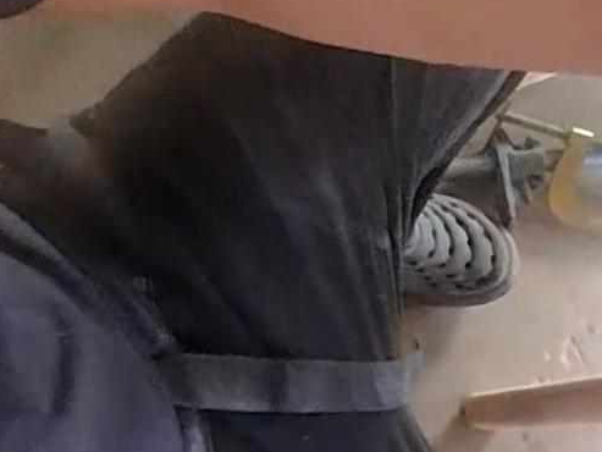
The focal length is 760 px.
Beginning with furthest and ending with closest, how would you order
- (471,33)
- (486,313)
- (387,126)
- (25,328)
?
1. (486,313)
2. (387,126)
3. (25,328)
4. (471,33)

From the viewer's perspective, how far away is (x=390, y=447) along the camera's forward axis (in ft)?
1.641

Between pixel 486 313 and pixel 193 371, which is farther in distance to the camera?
pixel 486 313

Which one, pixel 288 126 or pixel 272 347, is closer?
pixel 288 126

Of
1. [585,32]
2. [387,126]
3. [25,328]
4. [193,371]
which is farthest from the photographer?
[193,371]

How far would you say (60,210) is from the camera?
0.448m

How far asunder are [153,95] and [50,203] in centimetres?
8.9

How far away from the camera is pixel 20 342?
349mm

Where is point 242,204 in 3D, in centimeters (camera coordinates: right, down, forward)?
(-3.3, -1.2, 42.8)

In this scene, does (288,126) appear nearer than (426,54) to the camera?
No

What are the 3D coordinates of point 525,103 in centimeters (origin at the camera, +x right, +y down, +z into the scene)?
(25.7, -14.1, 86.6)

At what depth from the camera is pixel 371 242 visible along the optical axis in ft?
1.443

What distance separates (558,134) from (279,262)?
49.6 centimetres

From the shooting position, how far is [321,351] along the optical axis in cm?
47.0

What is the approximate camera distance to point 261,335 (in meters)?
0.466

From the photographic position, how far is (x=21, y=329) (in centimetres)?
35.6

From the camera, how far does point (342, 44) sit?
284 mm

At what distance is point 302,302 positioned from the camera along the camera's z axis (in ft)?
1.504

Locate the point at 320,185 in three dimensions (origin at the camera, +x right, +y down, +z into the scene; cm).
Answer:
(1.1, -2.3, 41.9)

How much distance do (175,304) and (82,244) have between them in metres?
0.065

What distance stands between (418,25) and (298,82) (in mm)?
126

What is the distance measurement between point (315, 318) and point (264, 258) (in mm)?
50

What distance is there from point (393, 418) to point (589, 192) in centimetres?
45.4
